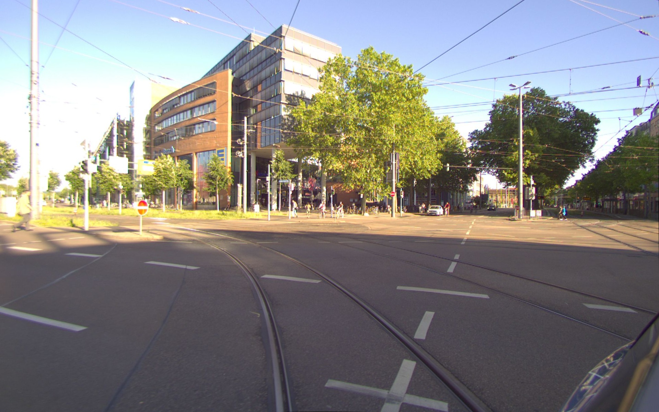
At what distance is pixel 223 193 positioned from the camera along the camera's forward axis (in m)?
58.4

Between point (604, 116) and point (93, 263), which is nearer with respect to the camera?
point (93, 263)

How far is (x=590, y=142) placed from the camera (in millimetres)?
56374

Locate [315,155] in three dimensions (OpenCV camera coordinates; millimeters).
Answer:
(-1061, -5251, 39935)

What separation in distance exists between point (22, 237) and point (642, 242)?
23330 millimetres

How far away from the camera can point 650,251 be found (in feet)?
36.7

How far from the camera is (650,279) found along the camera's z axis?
6.91 meters

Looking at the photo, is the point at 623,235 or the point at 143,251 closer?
the point at 143,251

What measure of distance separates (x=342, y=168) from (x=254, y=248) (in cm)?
3224

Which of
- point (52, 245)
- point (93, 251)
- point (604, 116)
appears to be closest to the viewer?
point (93, 251)

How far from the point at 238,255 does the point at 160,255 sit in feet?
6.31

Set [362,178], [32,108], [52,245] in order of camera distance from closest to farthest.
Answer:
[52,245]
[32,108]
[362,178]

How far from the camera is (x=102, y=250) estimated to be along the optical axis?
9.02 meters

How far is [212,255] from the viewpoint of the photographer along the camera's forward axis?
9.15 meters

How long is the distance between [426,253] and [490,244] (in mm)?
4014

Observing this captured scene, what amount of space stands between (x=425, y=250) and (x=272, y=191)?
43.2m

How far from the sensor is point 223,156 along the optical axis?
190 feet

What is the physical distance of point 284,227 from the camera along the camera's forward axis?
62.6 feet

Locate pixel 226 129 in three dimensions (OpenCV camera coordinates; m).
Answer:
(-16.80, -11.91, 58.03)

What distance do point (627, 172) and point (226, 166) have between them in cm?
6118

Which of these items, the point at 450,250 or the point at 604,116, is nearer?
the point at 450,250

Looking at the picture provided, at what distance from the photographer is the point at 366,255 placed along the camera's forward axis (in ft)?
31.3

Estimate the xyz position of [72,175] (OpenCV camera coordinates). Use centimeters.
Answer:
(-3625, -364, 4900)
